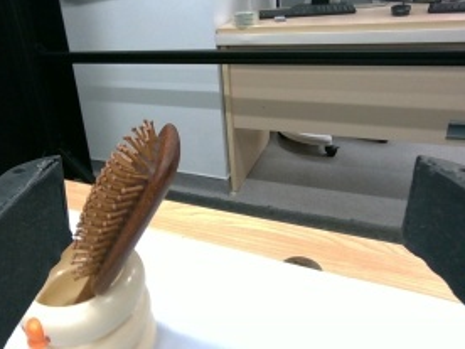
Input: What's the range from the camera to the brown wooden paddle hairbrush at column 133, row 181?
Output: 22.5 centimetres or so.
